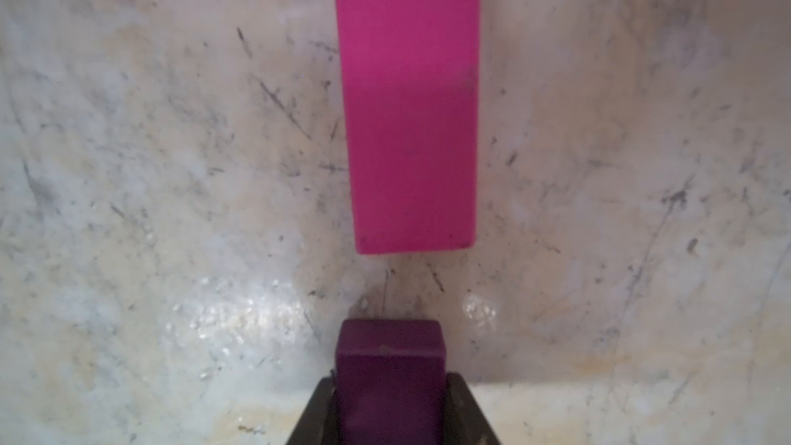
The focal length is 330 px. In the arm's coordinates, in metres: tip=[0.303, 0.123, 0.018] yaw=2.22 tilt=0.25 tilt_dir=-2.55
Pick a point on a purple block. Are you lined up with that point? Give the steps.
Purple block: pixel (389, 349)
Spot straight below the gripper: (387, 404)
Offset right in the picture ≈ 0.000 m
Offset up in the picture ≈ 0.020 m
Picture right, in the arm's axes = (cos(yaw), sin(yaw)) = (cos(2.22), sin(2.22)) = (-0.605, 0.797)
Picture up, in the arm's axes = (-sin(yaw), cos(yaw)) = (-0.797, -0.605)
Move = offset right × picture right + offset up × picture up = 0.000 × (-0.605, 0.797) + 0.020 × (-0.797, -0.605) = (-0.016, -0.012) m
Goal = tip + move = (0.303, 0.123) + (-0.016, -0.012) = (0.287, 0.111) m
Distance to move = √((-0.016)² + (-0.012)²) = 0.02000 m
Lined up (within 0.02 m)? 0.02000 ≥ 0.02, so no
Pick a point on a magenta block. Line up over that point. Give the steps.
Magenta block: pixel (410, 93)
Spot straight below the gripper: (387, 404)
Offset right in the picture ≈ 0.004 m
Offset up in the picture ≈ 0.080 m
Picture right, in the arm's axes = (cos(yaw), sin(yaw)) = (cos(2.22), sin(2.22)) = (-0.605, 0.797)
Picture up, in the arm's axes = (-sin(yaw), cos(yaw)) = (-0.797, -0.605)
Move = offset right × picture right + offset up × picture up = 0.004 × (-0.605, 0.797) + 0.080 × (-0.797, -0.605) = (-0.066, -0.045) m
Goal = tip + move = (0.303, 0.123) + (-0.066, -0.045) = (0.237, 0.078) m
Distance to move = √((-0.066)² + (-0.045)²) = 0.080 m
Lined up already (within 0.02 m)? 0.080 ≥ 0.02, so no
